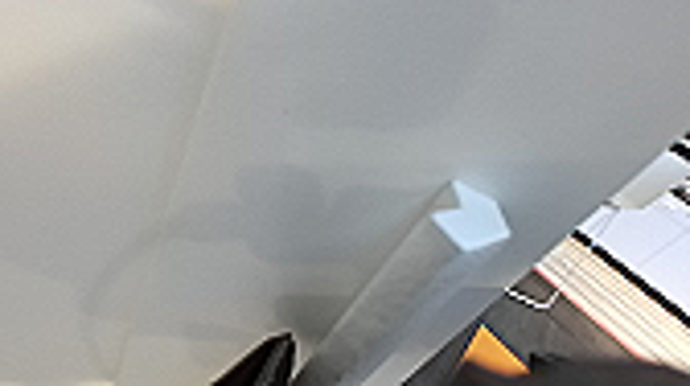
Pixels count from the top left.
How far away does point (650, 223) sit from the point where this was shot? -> 326cm
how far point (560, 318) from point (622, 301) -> 111cm
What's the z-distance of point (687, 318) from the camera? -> 312cm
